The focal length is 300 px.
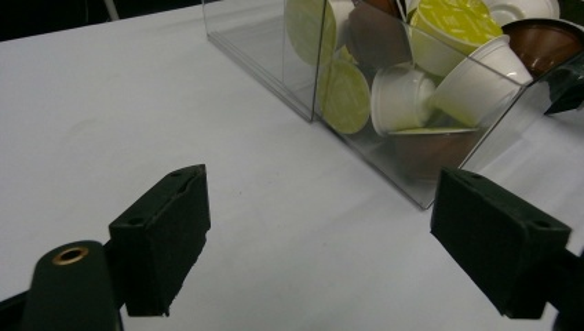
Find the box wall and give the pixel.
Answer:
[276, 47]

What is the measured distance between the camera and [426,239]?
0.24 metres

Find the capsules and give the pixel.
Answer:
(407, 76)

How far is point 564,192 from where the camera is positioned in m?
0.28

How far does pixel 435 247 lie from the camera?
23.2 cm
